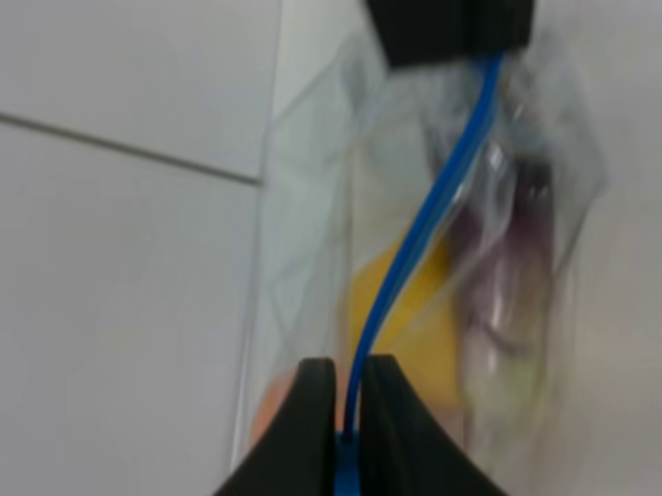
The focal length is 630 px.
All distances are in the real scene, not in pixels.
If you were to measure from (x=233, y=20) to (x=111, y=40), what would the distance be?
0.393 ft

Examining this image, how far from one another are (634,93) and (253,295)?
36.2 cm

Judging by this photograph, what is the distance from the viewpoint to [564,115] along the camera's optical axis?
1.056 feet

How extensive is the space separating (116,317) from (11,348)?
7.4 cm

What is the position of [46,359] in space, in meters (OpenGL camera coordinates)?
(-0.209, -0.077, -0.455)

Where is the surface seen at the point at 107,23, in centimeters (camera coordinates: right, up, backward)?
(-17.9, 17.9, -49.5)

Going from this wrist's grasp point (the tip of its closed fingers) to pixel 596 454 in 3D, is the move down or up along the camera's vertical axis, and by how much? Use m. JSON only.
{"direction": "down", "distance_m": 0.056}

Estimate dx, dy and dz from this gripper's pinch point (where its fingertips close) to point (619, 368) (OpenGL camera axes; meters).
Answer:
(0.116, -0.019, -0.144)

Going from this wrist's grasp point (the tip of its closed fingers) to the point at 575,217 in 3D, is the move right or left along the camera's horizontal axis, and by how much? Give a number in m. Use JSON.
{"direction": "right", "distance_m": 0.112}

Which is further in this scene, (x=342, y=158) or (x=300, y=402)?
(x=342, y=158)

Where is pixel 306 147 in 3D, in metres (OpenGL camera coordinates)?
(-0.025, 0.088, -0.527)

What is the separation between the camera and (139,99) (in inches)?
19.99

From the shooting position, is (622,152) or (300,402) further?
(622,152)

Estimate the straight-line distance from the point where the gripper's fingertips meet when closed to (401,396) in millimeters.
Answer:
23

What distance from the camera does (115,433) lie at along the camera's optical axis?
0.481 m

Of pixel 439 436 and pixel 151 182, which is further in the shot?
pixel 151 182

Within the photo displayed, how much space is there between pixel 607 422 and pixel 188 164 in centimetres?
38.8

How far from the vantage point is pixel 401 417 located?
0.316 ft

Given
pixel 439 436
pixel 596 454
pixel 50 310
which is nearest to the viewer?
pixel 439 436

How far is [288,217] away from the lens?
1.750 ft

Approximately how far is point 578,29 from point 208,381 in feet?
1.261

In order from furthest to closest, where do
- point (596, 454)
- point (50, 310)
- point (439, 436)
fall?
point (50, 310) > point (596, 454) > point (439, 436)

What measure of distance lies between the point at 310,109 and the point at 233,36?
110 millimetres

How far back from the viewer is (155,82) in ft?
1.698

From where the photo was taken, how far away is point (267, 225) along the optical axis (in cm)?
56.1

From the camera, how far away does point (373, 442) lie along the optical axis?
0.105 meters

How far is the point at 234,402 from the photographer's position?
544mm
